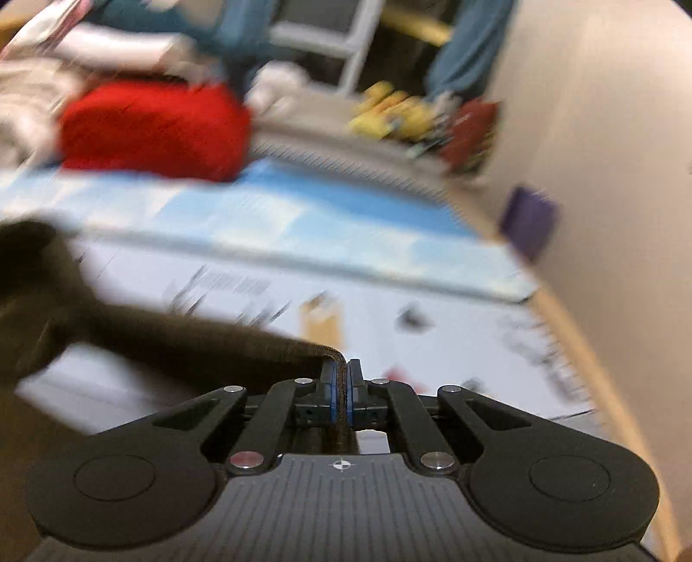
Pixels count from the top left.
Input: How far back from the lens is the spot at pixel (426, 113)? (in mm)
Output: 1202 millimeters
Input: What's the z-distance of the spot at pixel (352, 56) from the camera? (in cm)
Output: 164.3 centimeters
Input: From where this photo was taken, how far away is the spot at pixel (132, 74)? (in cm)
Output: 59.8 centimeters
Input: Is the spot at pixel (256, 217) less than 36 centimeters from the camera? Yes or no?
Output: No
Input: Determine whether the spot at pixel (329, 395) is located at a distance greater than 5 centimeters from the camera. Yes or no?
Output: Yes
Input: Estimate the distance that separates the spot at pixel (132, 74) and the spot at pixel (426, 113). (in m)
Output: 1.127 meters
